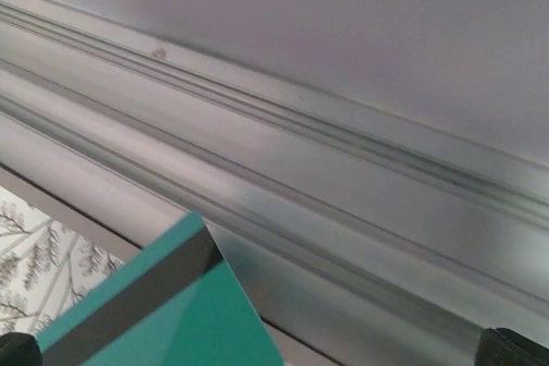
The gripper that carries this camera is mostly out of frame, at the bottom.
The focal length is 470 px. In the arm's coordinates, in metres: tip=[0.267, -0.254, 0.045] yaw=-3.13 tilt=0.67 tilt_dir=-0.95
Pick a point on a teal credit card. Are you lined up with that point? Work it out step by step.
Teal credit card: at (160, 346)
Spot straight below the gripper: (328, 320)
Error right in the picture ≈ -0.052 m
Error up in the picture ≈ -0.010 m
Picture right, in the arm's axes = (cos(yaw), sin(yaw)) = (cos(-3.13), sin(-3.13)) = (-1.000, -0.012)
Picture up, in the arm's axes = (-sin(yaw), cos(yaw)) = (0.012, -1.000)
Move = error right × picture right + error up × picture up = -0.052 × (-1.000, -0.012) + (-0.010) × (0.012, -1.000) = (0.052, 0.011) m
New position = tip + move = (0.267, -0.254) + (0.052, 0.011) = (0.319, -0.243) m
Distance to move = √(0.052² + 0.011²) = 0.053 m
Lined up (within 0.02 m)? 0.053 ≥ 0.02, so no
